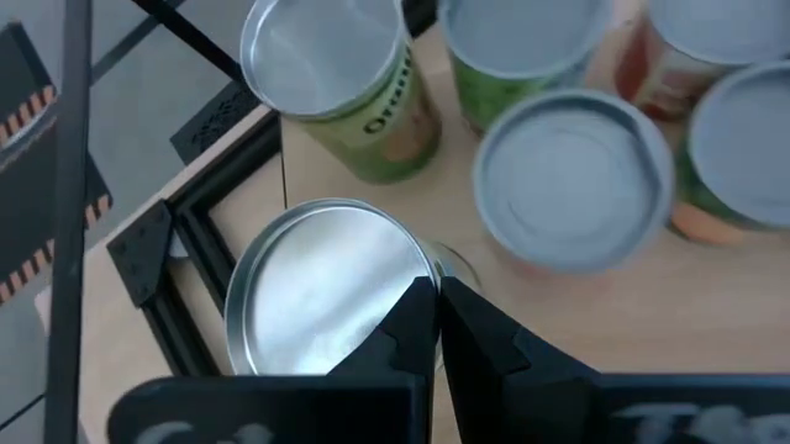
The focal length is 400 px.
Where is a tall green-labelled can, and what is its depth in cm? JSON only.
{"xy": [340, 74], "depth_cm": 15.6}
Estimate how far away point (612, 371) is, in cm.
20.4
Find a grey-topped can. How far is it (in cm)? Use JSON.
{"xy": [568, 179], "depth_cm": 14.7}
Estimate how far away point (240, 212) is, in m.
0.317
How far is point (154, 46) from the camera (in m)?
1.615
